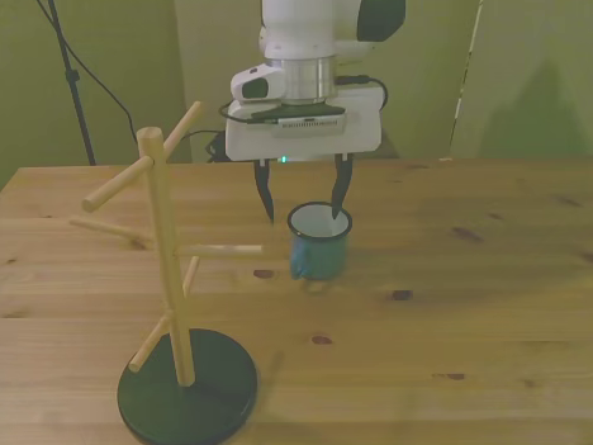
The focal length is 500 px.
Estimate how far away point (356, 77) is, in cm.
61.4
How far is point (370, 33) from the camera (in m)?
0.629
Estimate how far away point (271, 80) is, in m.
0.583
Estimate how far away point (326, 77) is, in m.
0.582
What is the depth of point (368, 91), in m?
0.610
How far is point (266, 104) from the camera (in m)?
0.600
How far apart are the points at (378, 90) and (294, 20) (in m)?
0.146
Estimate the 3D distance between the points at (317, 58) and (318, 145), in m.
0.112
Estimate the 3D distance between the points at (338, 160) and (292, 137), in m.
0.072
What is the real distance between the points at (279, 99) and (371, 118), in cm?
11.9
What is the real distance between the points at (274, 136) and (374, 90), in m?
0.137
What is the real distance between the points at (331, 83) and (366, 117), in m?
0.067
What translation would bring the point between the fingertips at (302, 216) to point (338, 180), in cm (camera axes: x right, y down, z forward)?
4.5, -4.8, -3.1
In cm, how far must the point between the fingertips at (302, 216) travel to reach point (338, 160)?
9.5
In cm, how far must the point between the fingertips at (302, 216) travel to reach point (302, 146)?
10.8
